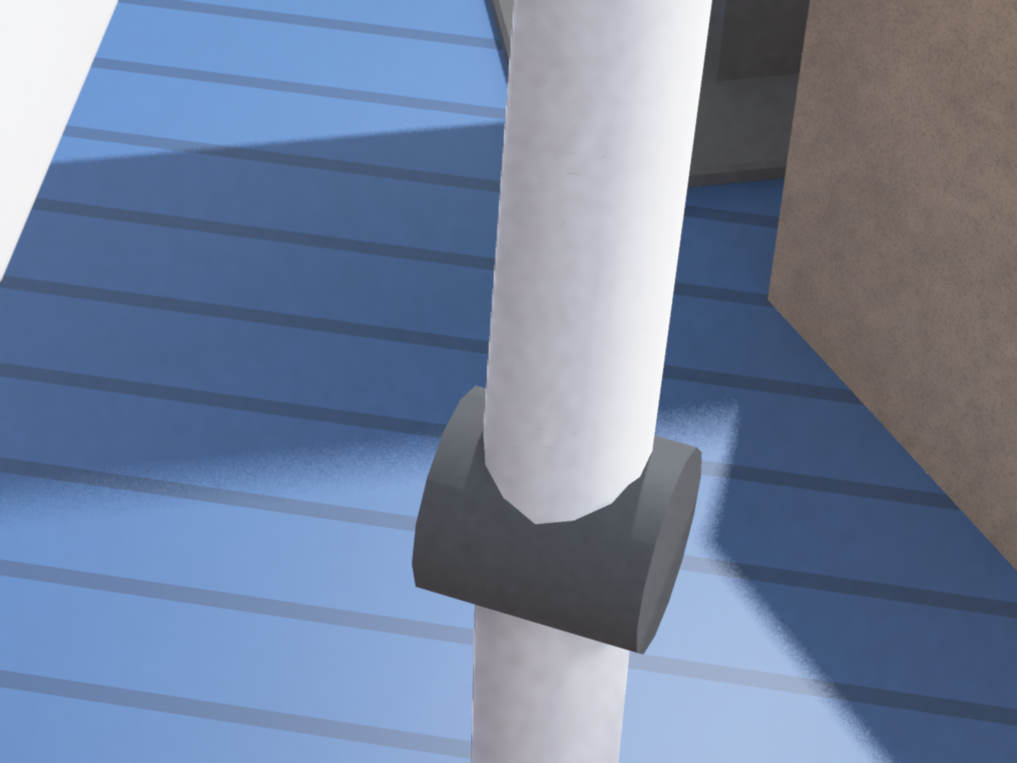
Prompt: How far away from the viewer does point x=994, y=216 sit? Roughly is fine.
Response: 771 millimetres

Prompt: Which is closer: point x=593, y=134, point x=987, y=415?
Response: Point x=593, y=134

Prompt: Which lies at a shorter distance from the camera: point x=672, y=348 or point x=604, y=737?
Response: Point x=604, y=737

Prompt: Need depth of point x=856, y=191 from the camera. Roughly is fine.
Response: 840 millimetres

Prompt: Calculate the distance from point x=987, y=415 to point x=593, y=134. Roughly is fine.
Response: 357 millimetres

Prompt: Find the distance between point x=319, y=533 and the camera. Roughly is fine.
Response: 837 millimetres

